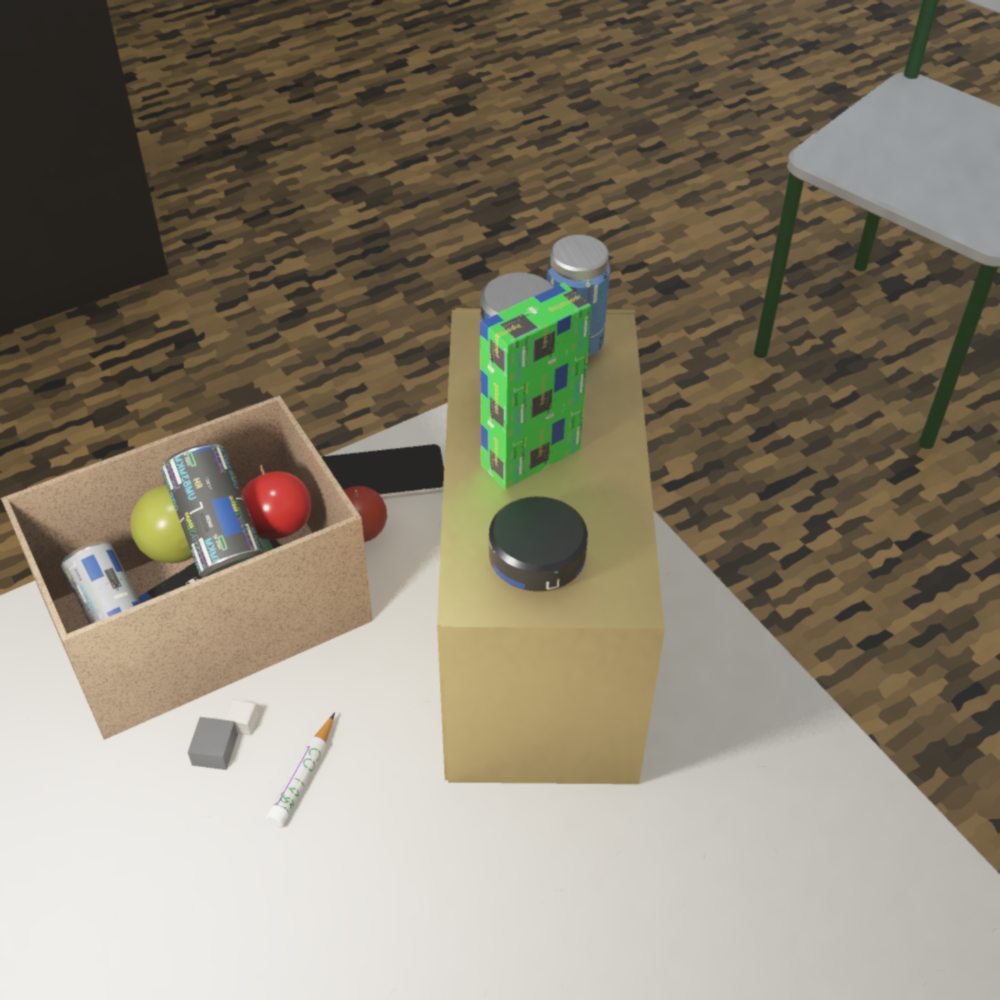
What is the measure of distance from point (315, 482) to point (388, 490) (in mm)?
161

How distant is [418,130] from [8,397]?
1215mm

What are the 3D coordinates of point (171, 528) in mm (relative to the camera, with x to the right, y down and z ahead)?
(-329, 29, 1315)

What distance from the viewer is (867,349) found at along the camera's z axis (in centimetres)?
267.7

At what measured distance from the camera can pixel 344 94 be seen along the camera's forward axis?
10.858 ft

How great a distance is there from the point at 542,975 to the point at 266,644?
1.417 ft

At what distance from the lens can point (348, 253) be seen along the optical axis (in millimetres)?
2877

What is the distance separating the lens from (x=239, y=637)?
1318 mm

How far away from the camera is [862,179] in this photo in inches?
89.88

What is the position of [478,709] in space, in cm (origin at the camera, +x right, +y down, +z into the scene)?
(-1.9, 19.0, 118.9)

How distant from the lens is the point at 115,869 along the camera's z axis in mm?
1224

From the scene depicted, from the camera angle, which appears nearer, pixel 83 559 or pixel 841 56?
pixel 83 559

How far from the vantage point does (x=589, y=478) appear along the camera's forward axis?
1211 millimetres

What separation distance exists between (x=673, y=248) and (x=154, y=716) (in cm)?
189.3

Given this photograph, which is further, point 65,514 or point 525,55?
point 525,55

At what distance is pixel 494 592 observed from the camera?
112.1cm

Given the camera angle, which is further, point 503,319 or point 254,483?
point 254,483

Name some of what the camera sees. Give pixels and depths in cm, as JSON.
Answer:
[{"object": "box", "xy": [533, 383], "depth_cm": 112.4}, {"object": "marker", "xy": [299, 775], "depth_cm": 127.2}]
